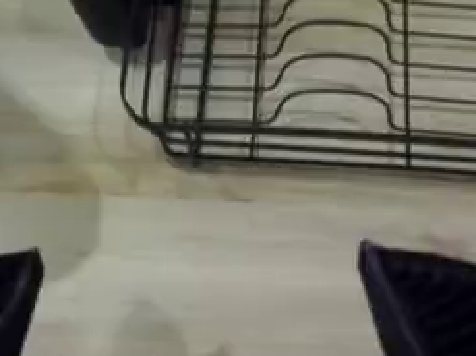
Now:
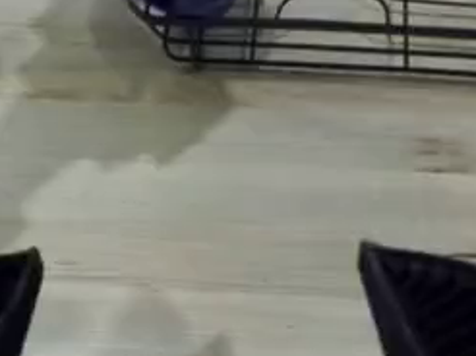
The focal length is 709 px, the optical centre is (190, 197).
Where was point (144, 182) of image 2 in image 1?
[140, 281]
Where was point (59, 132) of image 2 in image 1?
[53, 227]
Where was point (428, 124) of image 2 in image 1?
[432, 223]
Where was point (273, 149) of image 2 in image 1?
[273, 248]
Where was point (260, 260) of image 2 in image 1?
out of view
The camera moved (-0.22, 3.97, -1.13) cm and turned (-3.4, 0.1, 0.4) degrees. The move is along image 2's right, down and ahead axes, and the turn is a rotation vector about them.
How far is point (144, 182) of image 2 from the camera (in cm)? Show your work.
In image 1: (140, 281)
Lens distortion: small
Corrected for the turn = (140, 281) rotated by (3.4, -0.1, -0.4) degrees = (139, 239)
Disparity in y = 239 - 182 = 57 px
Pixels from centre = 239 - 197 = 42 px
Depth = (focal length · move down - pixels from centre · move ahead) / disparity = (709 · 3.97 - 42 · (-1.13)) / 57 = (2814.73 - (-47.46)) / 57 = 2862.19 / 57 = 50.2 cm
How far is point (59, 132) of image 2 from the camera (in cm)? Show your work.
In image 1: (53, 227)
Lens distortion: small
Corrected for the turn = (53, 227) rotated by (3.4, -0.1, -0.4) degrees = (52, 186)
Disparity in y = 186 - 132 = 54 px
Pixels from centre = 186 - 197 = -11 px
Depth = (focal length · move down - pixels from centre · move ahead) / disparity = (709 · 3.97 - (-11) · (-1.13)) / 54 = (2814.73 - 12.43) / 54 = 2802.3 / 54 = 51.9 cm
